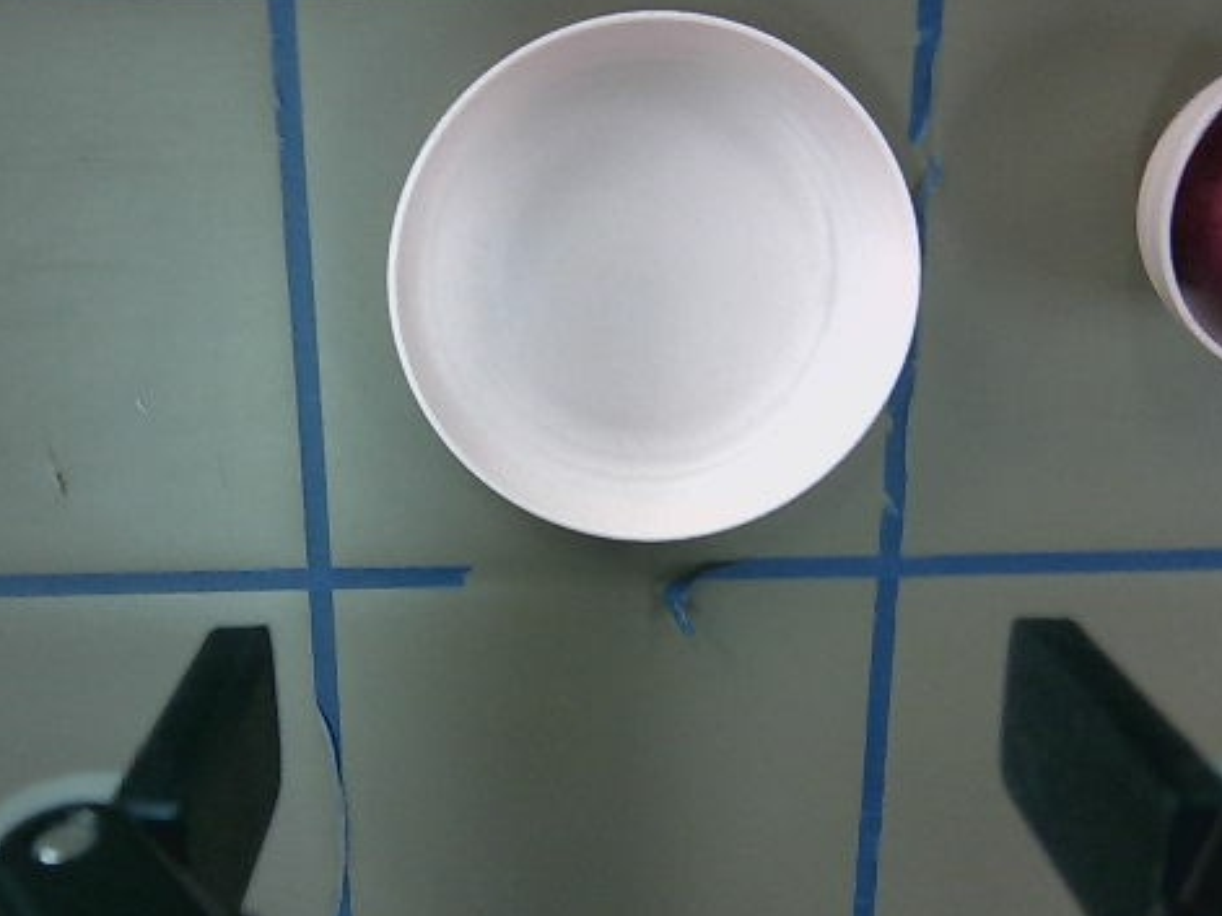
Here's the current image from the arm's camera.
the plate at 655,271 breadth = 20 cm
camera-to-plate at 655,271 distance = 47 cm
